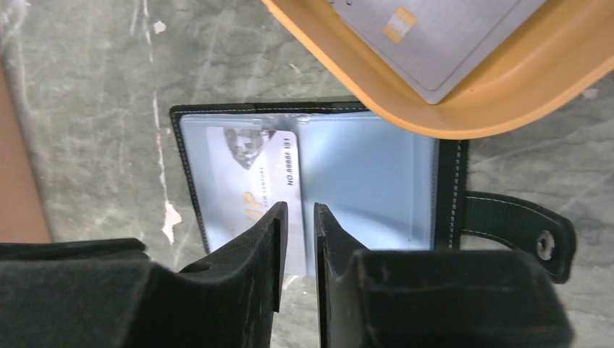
Suppose a camera move to centre the orange tray at pixel (x=553, y=58) is too large. Which side of centre will the orange tray at pixel (x=553, y=58) end up on, right or left?
left
To centre the orange tray at pixel (x=553, y=58) by trimming the frame, which side should I trim, right or left?
left
